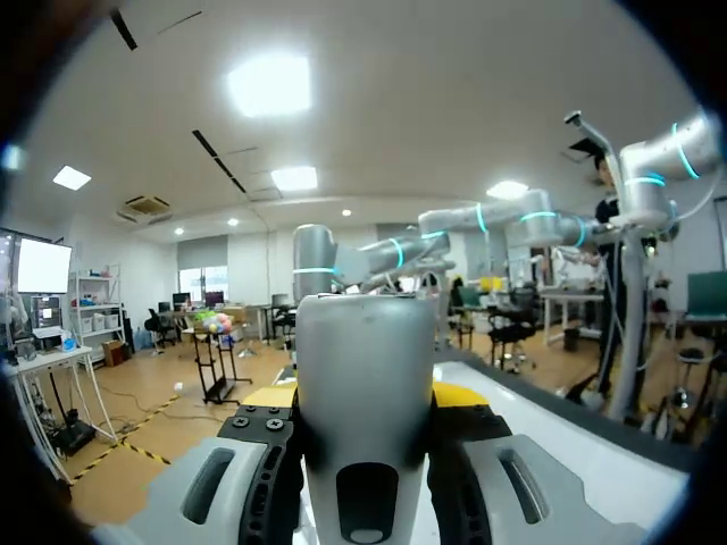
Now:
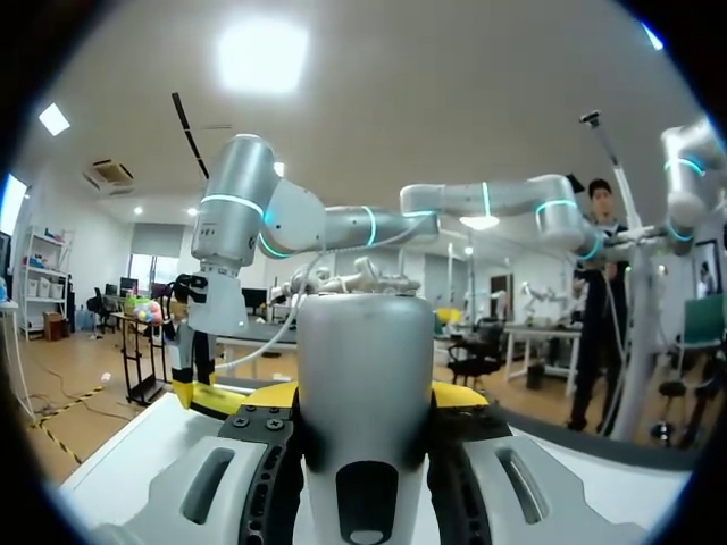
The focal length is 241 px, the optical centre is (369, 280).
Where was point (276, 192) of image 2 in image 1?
[338, 256]
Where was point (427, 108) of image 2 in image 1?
[435, 100]
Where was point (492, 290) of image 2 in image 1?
[531, 254]
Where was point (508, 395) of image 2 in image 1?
[547, 358]
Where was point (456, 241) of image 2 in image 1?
hidden
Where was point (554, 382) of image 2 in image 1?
[591, 343]
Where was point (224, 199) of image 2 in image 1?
[312, 271]
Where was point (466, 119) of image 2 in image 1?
[474, 103]
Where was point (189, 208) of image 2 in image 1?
[229, 219]
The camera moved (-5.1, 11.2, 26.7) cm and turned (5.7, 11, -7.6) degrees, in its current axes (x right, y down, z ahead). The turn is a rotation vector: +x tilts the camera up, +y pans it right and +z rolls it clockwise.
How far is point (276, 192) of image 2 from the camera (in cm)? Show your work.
Same point in image 1: (338, 256)
Lens distortion: too large to triangulate
Estimated depth ≈ 32.4 cm
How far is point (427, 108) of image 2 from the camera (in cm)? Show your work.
Same point in image 1: (435, 100)
Lens distortion: too large to triangulate
Estimated depth ≈ 166.8 cm
